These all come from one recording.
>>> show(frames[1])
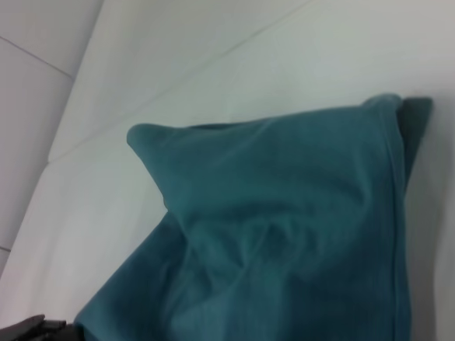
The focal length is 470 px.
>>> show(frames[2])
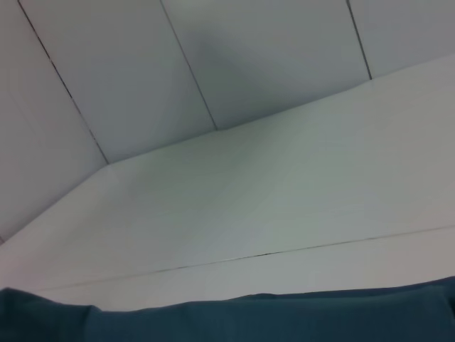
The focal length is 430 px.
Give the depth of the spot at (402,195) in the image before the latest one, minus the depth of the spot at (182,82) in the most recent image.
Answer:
-30.9 inches.
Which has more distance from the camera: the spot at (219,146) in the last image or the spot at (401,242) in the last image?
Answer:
The spot at (219,146) in the last image.
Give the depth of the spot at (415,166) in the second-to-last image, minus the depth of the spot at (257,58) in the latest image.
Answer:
-26.8 inches.
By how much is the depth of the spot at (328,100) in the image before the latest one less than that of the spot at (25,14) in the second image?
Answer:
29.3 inches.
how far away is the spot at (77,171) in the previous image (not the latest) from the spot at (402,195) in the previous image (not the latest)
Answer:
23.0 inches.
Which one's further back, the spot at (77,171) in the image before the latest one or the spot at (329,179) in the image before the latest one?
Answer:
The spot at (77,171) in the image before the latest one.
